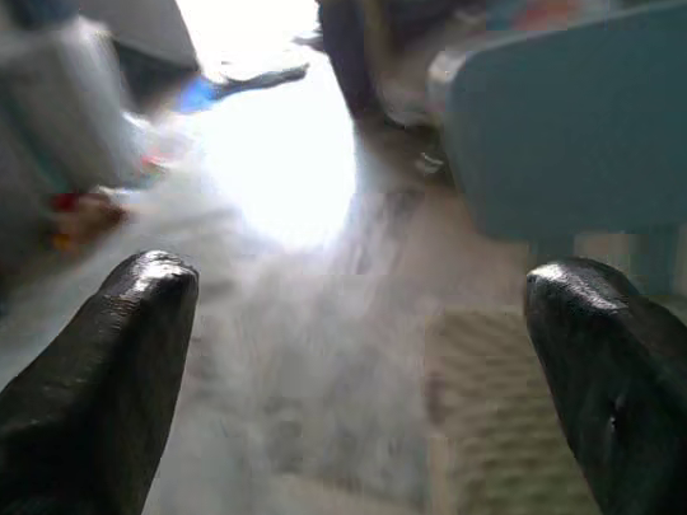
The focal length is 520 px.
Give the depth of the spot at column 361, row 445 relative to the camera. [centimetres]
Maybe 89.0 centimetres.

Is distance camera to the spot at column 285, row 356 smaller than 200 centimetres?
Yes.

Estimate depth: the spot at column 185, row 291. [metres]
0.095 metres from the camera.

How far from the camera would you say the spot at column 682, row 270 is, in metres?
Maybe 0.505 metres.

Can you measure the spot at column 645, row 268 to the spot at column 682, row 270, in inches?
It's about 1.3 inches.

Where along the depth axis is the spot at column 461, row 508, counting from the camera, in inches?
I'd say 14.8 inches.

